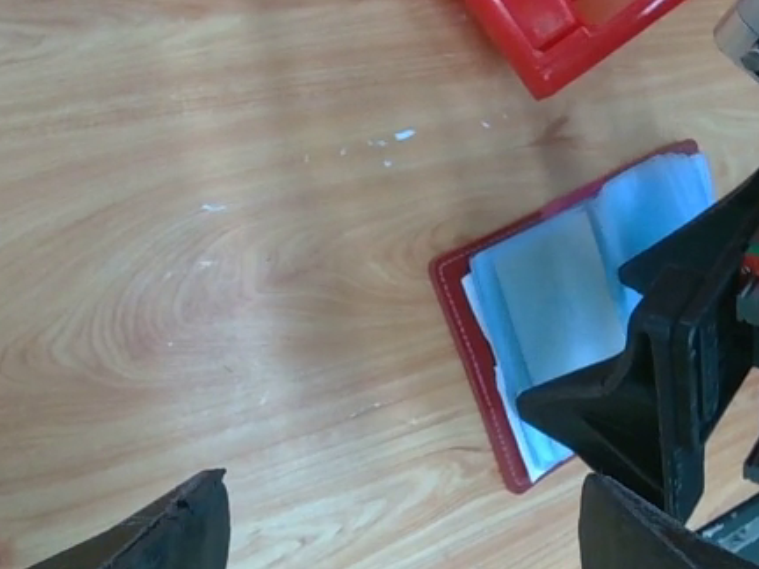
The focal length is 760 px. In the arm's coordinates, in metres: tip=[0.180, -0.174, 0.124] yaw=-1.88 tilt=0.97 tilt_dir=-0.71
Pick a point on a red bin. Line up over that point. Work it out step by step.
Red bin: pixel (557, 21)
Spot straight below the gripper: (220, 438)
Gap right in the image ≈ 0.103 m
Gap up in the image ≈ 0.146 m
Image right, in the arm's axes = (cos(yaw), sin(yaw)) = (cos(-1.88), sin(-1.88)) = (-0.304, -0.953)
Image up, in the arm's axes = (-sin(yaw), cos(yaw)) = (0.953, -0.304)
Move = gap right · image right + gap up · image up = 0.103 · (-0.304, -0.953) + 0.146 · (0.953, -0.304) = (0.108, -0.143) m
Target = tip + move = (0.180, -0.174) + (0.108, -0.143) = (0.288, -0.317) m
Distance to move = √(0.108² + (-0.143)²) = 0.179 m
Lined up before the move (within 0.02 m)? 0.179 ≥ 0.02, so no
